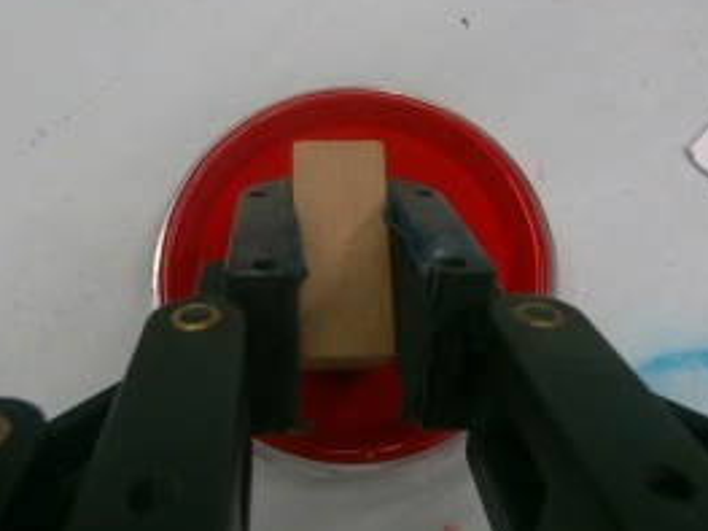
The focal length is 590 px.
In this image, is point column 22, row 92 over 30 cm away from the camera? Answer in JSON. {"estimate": false}
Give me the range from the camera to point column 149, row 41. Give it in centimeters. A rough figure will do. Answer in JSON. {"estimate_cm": 15}
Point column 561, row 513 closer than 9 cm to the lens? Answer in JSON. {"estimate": true}
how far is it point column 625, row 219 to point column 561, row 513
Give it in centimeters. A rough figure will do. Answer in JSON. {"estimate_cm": 9}
